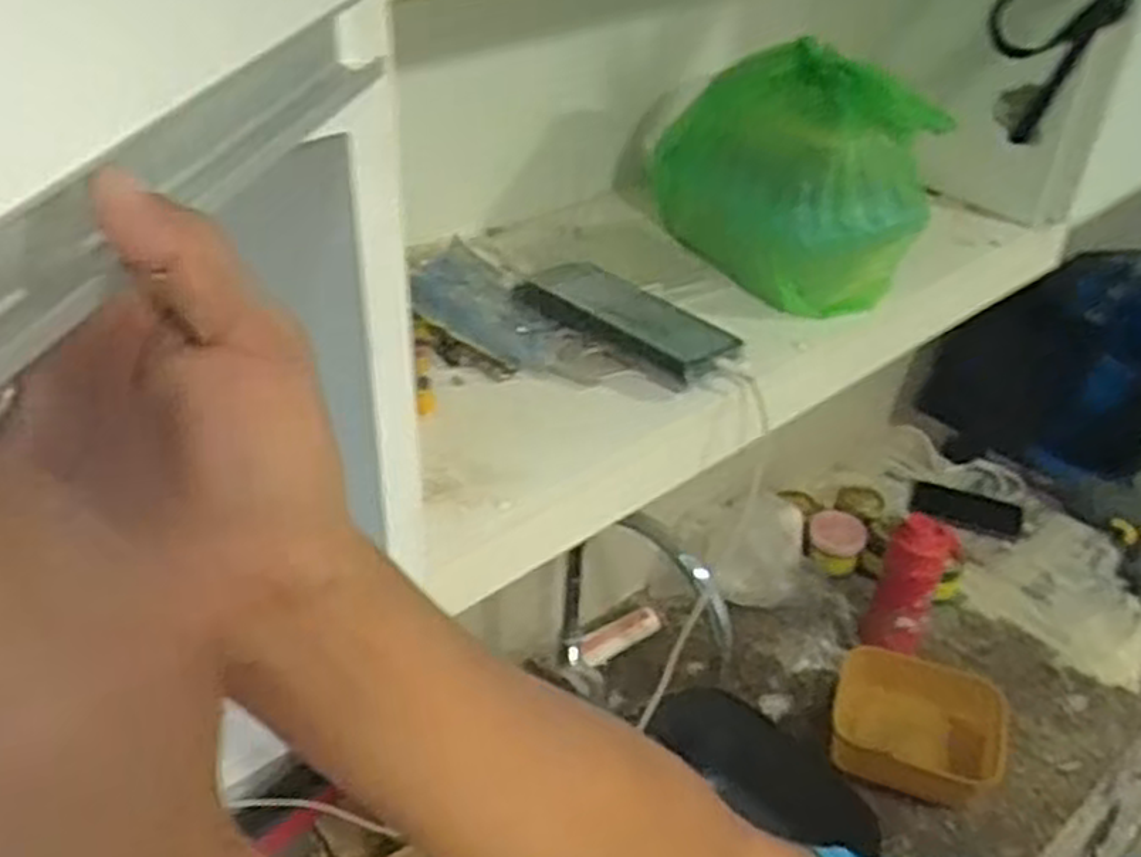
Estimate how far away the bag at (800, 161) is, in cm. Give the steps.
Opposite edges: (689, 104), (911, 247)
True size: about 22.0 cm
Size in the image = sqrt((911 - 689)^2 + (247 - 104)^2) = 264 px
Focal length: about 1050 px
Distance = focal length * true size / size in the image = 1050 * 22.0 / 264 = 87.5 cm
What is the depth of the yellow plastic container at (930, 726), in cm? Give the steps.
Opposite edges: (833, 700), (1007, 755)
True size: about 22.7 cm
Size in the image = sqrt((1007 - 833)^2 + (755 - 700)^2) = 182 px
Distance = focal length * true size / size in the image = 1050 * 22.7 / 182 = 131.0 cm
